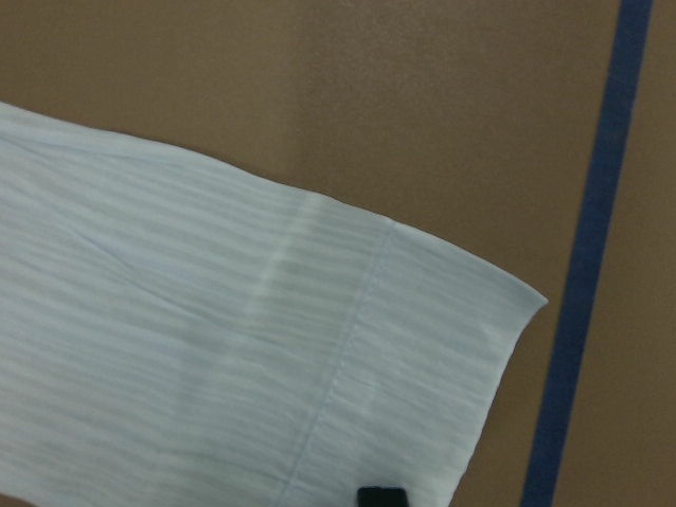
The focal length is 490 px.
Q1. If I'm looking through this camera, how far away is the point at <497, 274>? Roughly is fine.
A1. 6 inches

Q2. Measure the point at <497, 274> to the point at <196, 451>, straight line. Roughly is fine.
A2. 4 inches

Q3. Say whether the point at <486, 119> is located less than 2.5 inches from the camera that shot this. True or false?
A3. false

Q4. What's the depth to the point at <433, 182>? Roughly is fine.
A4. 6 inches

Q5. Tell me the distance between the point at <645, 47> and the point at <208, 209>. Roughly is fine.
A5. 6 inches

